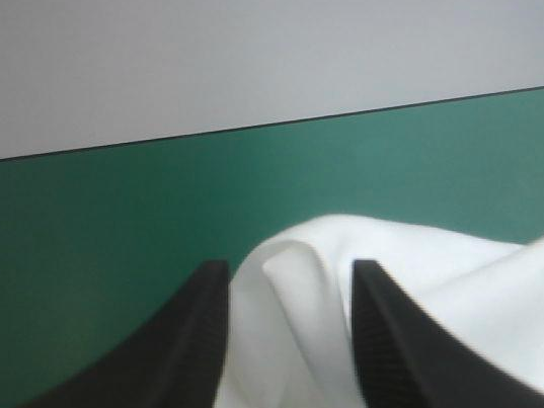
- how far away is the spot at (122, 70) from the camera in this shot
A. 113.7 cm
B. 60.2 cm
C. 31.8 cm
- C
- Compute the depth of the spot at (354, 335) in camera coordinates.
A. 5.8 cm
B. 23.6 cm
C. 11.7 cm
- C
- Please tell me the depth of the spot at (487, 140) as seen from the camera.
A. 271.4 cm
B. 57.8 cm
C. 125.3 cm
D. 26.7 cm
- D
